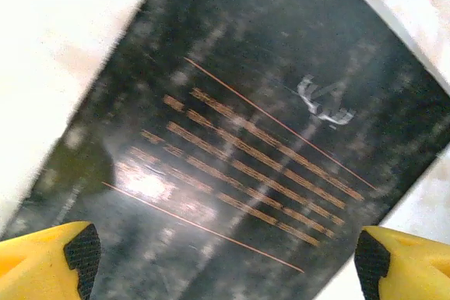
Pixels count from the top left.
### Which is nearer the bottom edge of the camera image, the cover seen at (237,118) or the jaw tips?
The jaw tips.

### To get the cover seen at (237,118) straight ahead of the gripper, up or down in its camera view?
Up.

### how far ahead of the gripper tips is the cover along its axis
1.5 inches.

